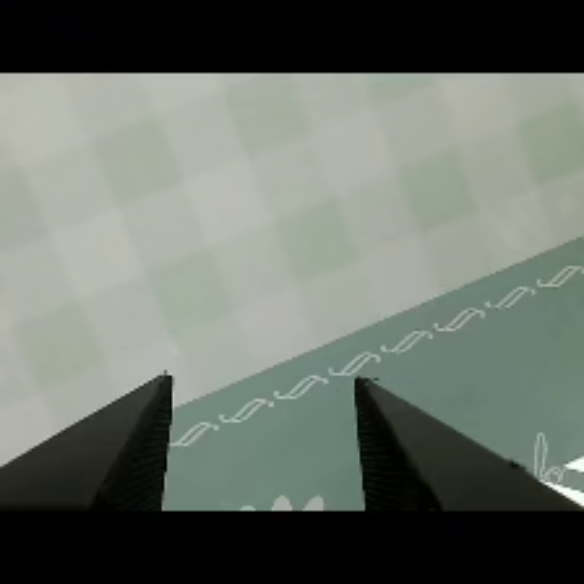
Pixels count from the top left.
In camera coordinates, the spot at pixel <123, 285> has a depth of 35.2 cm.
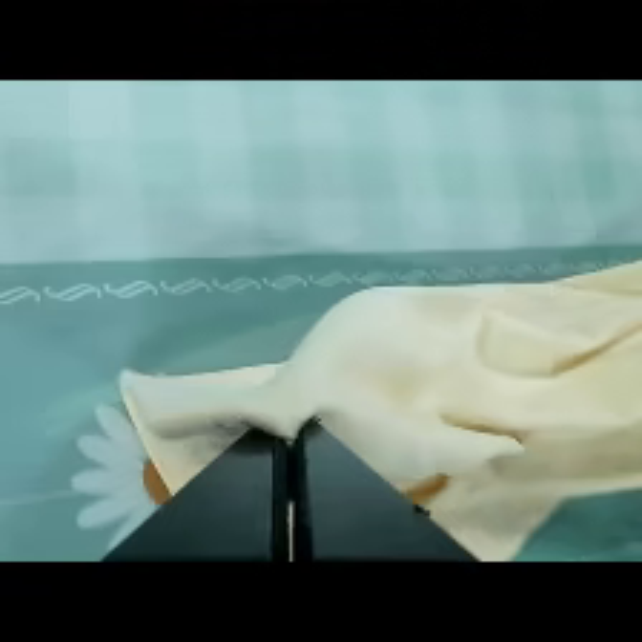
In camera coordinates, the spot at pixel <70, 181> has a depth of 42.8 cm.
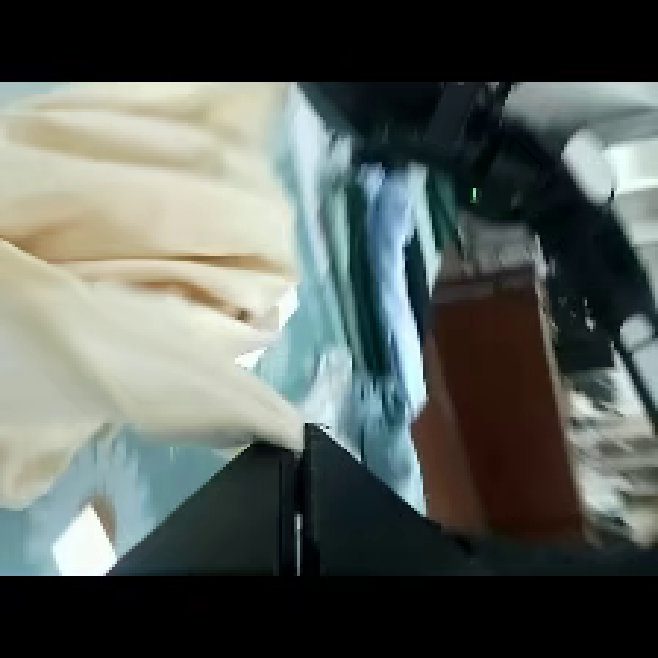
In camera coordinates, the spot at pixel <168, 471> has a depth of 52.2 cm.
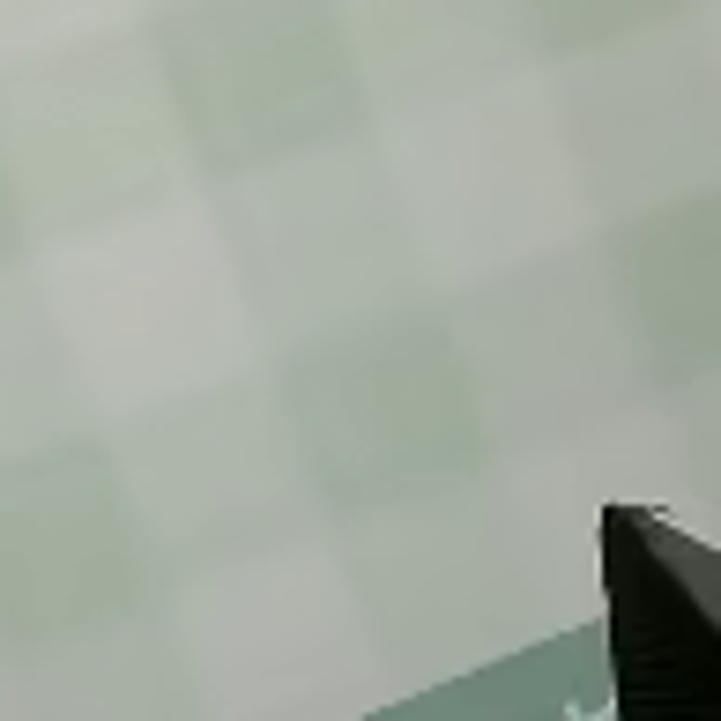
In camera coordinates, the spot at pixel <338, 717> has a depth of 38.4 cm.
